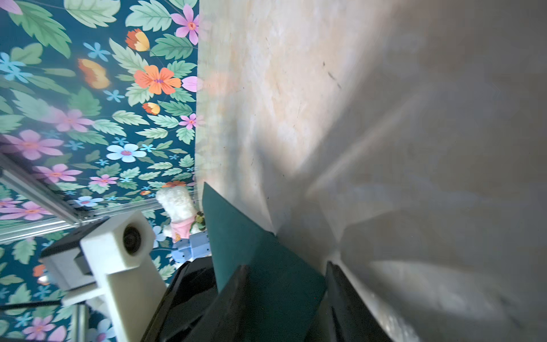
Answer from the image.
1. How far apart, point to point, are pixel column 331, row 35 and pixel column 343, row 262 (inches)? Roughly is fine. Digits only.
4
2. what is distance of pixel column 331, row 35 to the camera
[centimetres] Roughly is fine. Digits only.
9
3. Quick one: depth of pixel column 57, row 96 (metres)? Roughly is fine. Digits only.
0.38
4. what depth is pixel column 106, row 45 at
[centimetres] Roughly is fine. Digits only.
34
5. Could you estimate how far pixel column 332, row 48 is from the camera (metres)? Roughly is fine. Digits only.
0.09
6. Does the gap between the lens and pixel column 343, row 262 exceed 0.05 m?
Yep
